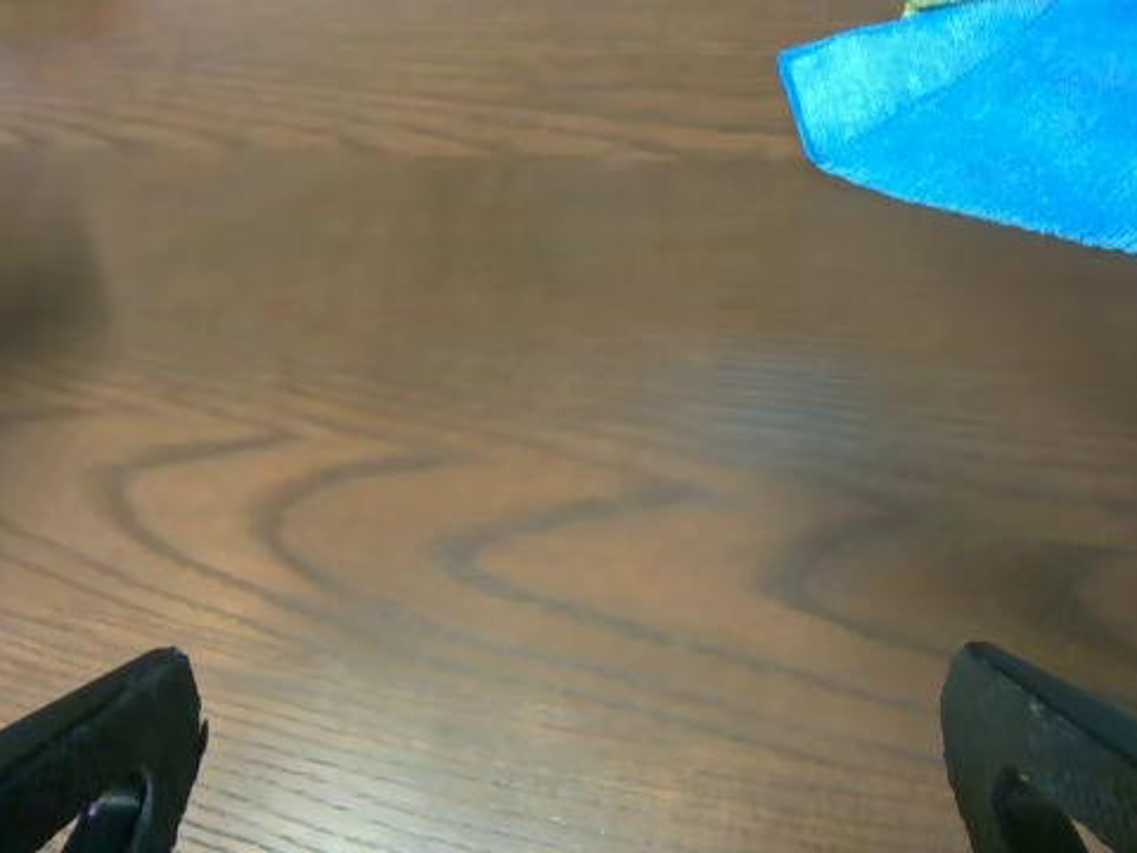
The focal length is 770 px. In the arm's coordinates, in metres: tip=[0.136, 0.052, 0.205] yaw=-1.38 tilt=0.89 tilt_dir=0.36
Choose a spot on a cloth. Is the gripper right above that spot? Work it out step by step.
Cloth: at (1105, 122)
Spot straight below the gripper: (677, 764)
Error right in the picture ~ 0.203 m
Error up in the picture ~ 0.257 m
Picture right, in the arm's axes = (cos(yaw), sin(yaw)) = (cos(-1.38), sin(-1.38)) = (0.190, -0.982)
Picture up, in the arm's axes = (-sin(yaw), cos(yaw)) = (0.982, 0.190)
Move = error right * picture right + error up * picture up = 0.203 * (0.190, -0.982) + 0.257 * (0.982, 0.190) = (0.291, -0.151) m
New position = tip + move = (0.136, 0.052) + (0.291, -0.151) = (0.427, -0.099) m
Distance to move = sqrt(0.291**2 + (-0.151)**2) = 0.328 m
Lined up (within 0.02 m)? 0.328 >= 0.02, so no
